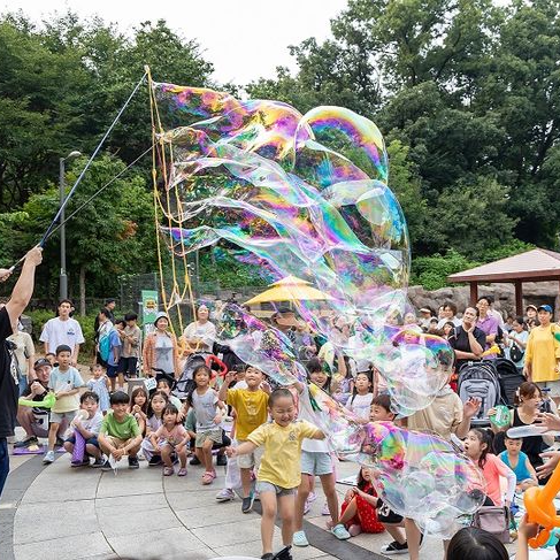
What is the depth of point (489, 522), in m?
5.223
